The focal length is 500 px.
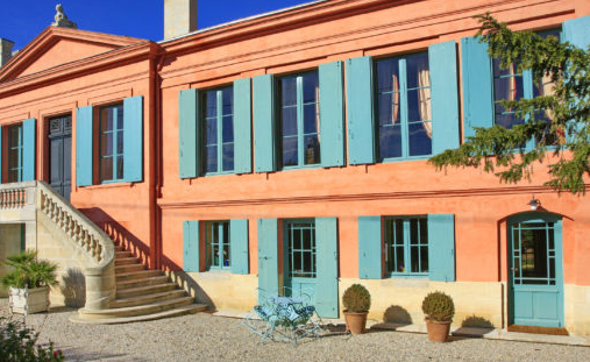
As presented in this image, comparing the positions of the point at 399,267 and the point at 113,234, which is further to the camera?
the point at 113,234

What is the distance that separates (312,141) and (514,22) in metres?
4.63

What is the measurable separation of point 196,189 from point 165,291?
268 cm

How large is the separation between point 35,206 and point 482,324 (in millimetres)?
10838

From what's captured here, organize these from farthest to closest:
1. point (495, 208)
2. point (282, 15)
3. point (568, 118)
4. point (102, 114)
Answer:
point (102, 114) → point (282, 15) → point (495, 208) → point (568, 118)

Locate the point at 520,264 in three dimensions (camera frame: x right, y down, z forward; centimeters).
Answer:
(432, 163, 990)

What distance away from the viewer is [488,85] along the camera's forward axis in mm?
10149

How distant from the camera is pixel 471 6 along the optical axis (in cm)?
1047

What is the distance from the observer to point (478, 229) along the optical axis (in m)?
9.91

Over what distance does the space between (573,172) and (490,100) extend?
13.0ft

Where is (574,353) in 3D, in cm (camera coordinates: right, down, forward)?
(440, 273, 810)

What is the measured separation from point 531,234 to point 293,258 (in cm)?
493

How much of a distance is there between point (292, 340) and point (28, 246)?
7.78m

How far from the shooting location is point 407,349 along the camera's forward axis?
832 centimetres

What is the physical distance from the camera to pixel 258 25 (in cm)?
1212

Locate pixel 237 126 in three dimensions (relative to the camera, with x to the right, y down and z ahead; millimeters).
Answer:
(-1414, -1328, 12302)

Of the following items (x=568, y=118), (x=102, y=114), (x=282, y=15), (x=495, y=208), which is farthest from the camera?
(x=102, y=114)

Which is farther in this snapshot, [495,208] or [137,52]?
[137,52]

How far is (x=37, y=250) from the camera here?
12282 mm

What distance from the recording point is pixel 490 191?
9.89 m

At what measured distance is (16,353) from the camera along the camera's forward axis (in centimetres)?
411

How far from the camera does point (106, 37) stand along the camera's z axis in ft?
46.2
